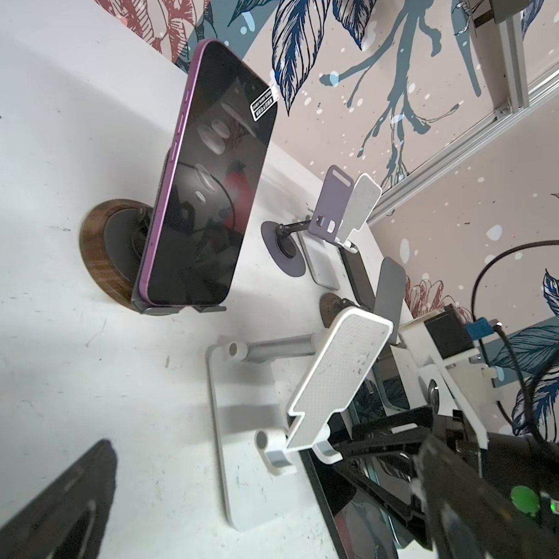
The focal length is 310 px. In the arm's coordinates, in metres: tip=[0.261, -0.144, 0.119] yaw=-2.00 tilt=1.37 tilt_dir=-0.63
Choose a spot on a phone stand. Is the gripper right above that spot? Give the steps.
Phone stand: pixel (116, 222)
Where the gripper would land: (102, 516)
Offset right in the image ≈ -0.057 m (measured parallel to the ground, though from here the point appears right of the landing spot)
Offset up in the image ≈ 0.153 m
Image right, in the arm's axes = (cos(yaw), sin(yaw)) = (cos(-2.00), sin(-2.00)) = (-0.416, -0.909)
Image up, in the arm's axes = (-sin(yaw), cos(yaw)) = (0.909, -0.416)
Move = offset right × image right + offset up × image up = -0.057 × (-0.416, -0.909) + 0.153 × (0.909, -0.416) = (0.163, -0.012) m
Target = tip + move = (0.261, -0.144) + (0.163, -0.012) = (0.424, -0.156) m
Distance to move = √(0.163² + (-0.012)²) = 0.163 m
Lined up (within 0.02 m)? 0.163 ≥ 0.02, so no
